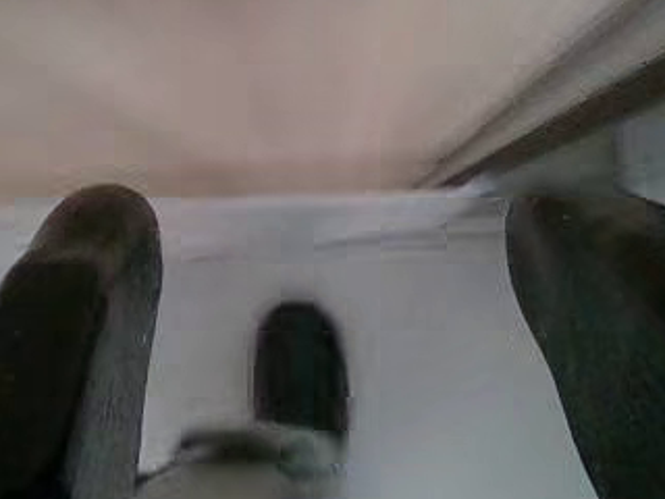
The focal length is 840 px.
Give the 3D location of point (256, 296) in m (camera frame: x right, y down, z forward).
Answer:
(-0.059, 0.034, 0.637)

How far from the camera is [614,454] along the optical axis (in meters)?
0.085

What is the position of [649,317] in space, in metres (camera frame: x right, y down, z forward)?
(0.027, 0.006, 0.076)

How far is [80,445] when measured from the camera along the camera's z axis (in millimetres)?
62

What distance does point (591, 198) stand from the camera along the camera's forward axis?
0.095m

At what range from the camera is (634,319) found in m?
0.078

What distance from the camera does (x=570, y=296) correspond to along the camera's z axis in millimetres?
91

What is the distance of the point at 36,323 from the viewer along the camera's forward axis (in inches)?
2.65

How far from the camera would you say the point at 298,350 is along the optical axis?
2.050 feet

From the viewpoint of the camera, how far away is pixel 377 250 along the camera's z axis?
0.641 meters

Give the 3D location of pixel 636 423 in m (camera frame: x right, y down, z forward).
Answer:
(0.027, 0.015, 0.079)

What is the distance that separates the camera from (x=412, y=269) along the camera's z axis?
0.637 m
